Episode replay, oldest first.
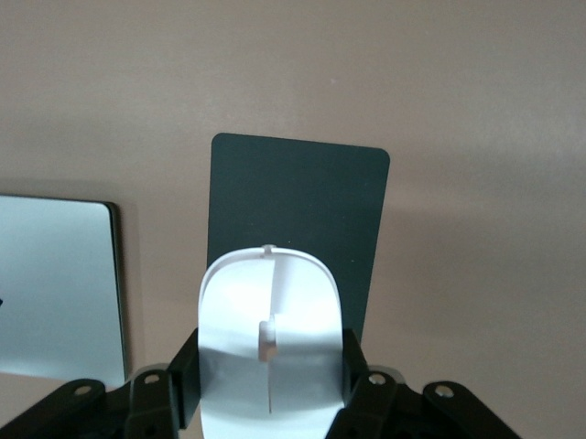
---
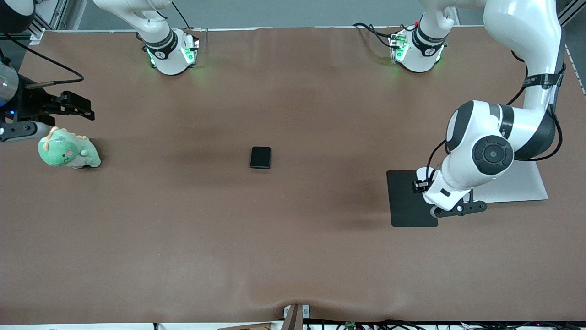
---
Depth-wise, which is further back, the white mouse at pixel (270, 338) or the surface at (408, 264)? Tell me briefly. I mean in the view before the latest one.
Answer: Farther: the surface at (408, 264)
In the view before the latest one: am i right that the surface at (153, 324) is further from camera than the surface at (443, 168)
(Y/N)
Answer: Y
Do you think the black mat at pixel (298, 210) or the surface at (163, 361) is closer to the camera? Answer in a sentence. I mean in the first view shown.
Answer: The closer one is the black mat at pixel (298, 210).
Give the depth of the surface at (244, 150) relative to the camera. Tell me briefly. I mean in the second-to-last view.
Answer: About 32.9 cm.
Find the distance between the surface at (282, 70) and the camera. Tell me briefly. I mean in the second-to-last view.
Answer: Approximately 31.1 cm.
